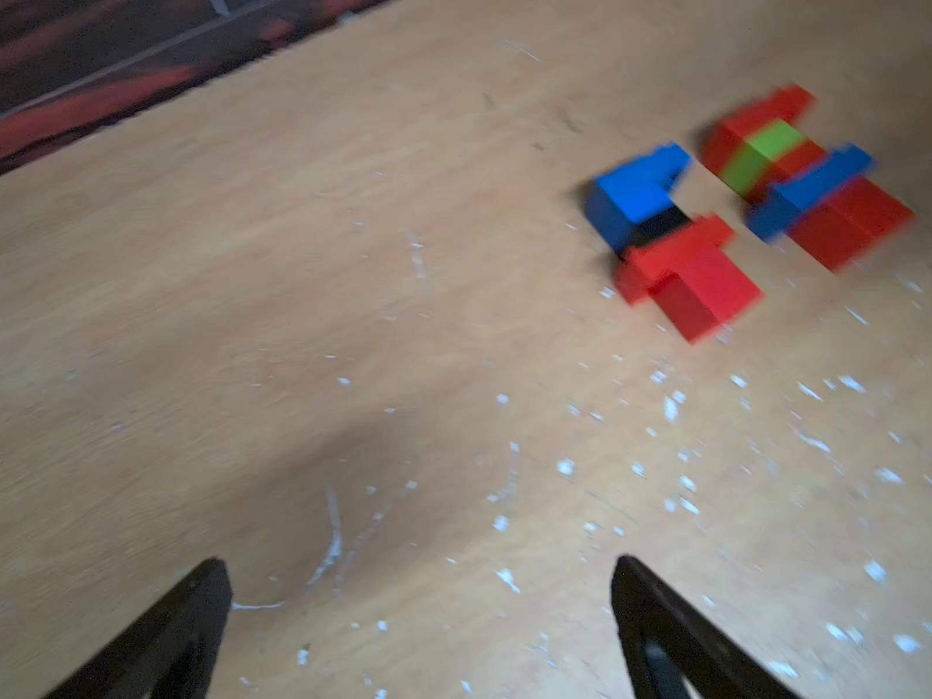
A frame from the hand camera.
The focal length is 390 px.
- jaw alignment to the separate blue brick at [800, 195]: 245 mm to the right; 60 mm up
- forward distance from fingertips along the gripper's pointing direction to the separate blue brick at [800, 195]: 198 mm
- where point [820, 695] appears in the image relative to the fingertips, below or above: below
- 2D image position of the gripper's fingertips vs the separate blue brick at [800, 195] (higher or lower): lower
